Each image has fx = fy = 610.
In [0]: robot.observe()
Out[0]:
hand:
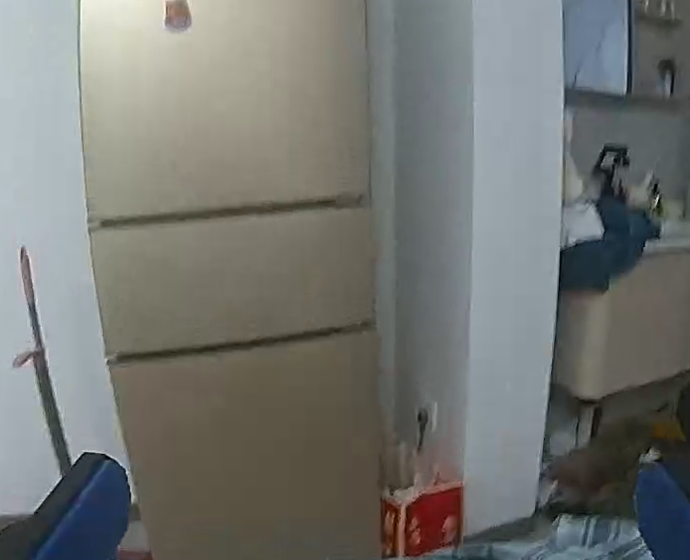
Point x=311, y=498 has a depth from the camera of 1.25m.
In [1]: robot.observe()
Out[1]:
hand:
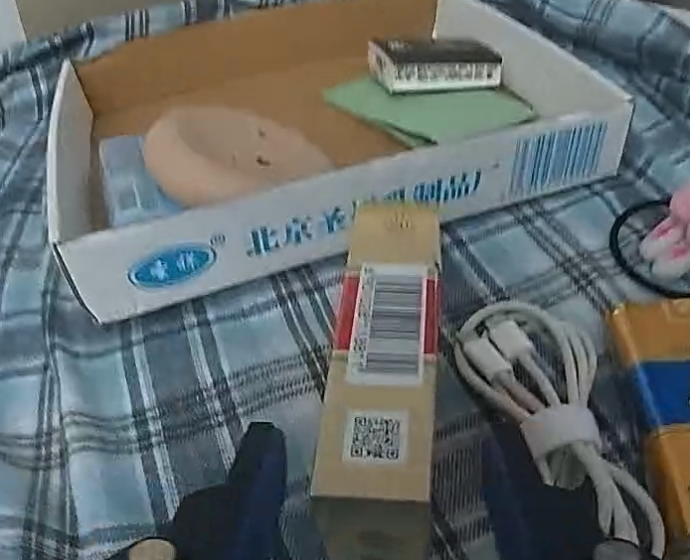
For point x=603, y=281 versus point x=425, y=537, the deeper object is point x=603, y=281.
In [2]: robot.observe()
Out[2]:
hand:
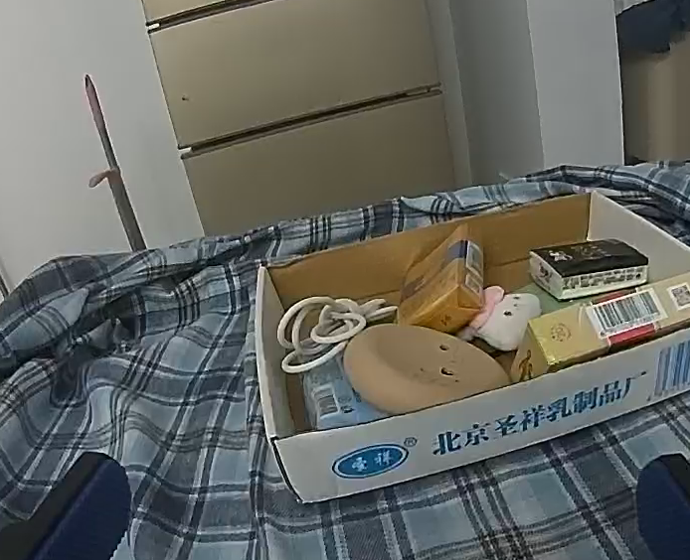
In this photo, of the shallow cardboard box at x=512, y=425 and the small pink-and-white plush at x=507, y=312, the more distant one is the small pink-and-white plush.
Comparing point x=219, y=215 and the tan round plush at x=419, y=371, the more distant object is point x=219, y=215.
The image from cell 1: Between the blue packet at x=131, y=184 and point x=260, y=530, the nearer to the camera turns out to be point x=260, y=530.
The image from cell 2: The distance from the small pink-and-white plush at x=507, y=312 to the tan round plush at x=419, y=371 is 0.07m.
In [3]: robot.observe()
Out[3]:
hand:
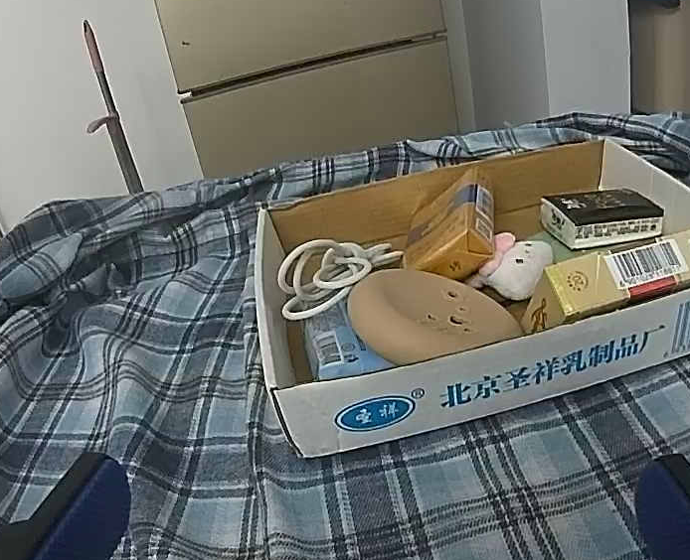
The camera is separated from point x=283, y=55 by 1.07m.
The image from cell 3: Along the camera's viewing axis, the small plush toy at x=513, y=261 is 0.30m out.
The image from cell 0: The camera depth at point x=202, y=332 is 1.10m.
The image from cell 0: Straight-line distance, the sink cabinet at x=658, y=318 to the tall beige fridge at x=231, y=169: 1.18m.
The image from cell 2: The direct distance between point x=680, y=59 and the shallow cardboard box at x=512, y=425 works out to 1.41m.
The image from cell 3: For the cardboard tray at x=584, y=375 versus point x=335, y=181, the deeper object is point x=335, y=181.
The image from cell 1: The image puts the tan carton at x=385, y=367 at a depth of 0.13m.
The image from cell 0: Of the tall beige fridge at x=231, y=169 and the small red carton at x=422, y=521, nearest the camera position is the tall beige fridge.
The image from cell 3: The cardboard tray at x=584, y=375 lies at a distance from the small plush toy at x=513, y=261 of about 0.08m.
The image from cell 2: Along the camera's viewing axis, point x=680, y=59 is 1.27m out.
